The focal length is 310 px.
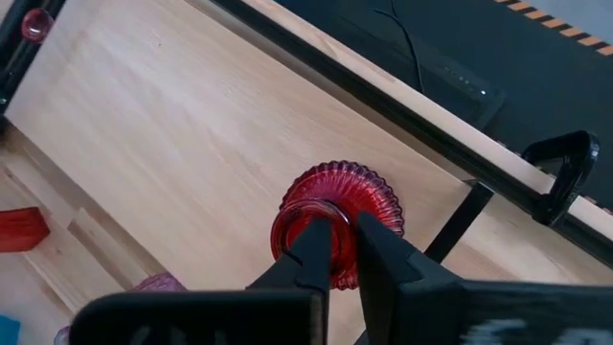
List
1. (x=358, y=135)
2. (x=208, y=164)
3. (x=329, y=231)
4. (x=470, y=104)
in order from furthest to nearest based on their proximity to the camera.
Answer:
(x=470, y=104) → (x=208, y=164) → (x=358, y=135) → (x=329, y=231)

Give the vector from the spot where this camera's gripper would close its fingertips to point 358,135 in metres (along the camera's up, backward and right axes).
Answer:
(0.046, -0.119, 0.023)

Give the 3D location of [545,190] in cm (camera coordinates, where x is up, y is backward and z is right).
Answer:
(-1.7, -31.0, 23.4)

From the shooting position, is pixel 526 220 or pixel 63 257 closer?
pixel 526 220

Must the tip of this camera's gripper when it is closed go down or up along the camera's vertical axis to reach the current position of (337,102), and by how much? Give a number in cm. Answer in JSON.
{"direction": "up", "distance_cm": 7.1}

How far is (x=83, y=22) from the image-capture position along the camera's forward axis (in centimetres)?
29.6

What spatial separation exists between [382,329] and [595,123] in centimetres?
124.3

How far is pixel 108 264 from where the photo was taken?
453 millimetres

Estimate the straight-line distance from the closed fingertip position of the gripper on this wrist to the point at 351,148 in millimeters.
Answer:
126

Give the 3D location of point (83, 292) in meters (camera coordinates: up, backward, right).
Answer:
(-0.180, -0.462, -0.345)

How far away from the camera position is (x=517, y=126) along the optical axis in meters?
0.989

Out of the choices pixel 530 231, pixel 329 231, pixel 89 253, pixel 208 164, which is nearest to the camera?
pixel 329 231

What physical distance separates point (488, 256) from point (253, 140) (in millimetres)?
279

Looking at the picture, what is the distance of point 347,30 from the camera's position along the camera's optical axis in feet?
2.551

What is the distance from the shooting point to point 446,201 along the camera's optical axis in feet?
0.692

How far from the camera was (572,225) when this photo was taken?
12.01 inches

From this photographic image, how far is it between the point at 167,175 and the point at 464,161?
0.296 meters

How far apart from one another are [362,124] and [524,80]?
104.9 centimetres

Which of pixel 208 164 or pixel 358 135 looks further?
pixel 208 164

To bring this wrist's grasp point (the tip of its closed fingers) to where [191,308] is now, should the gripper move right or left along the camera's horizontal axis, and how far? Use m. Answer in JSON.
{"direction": "left", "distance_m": 0.024}

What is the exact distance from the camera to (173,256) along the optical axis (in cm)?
26.1

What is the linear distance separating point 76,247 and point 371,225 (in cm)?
54.5

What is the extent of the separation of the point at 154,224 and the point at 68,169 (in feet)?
0.367

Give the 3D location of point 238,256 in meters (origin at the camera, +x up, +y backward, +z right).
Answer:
(-0.066, -0.247, -0.059)

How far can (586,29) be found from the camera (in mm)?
1016

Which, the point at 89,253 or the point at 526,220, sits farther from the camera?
the point at 89,253

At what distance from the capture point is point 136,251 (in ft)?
1.453
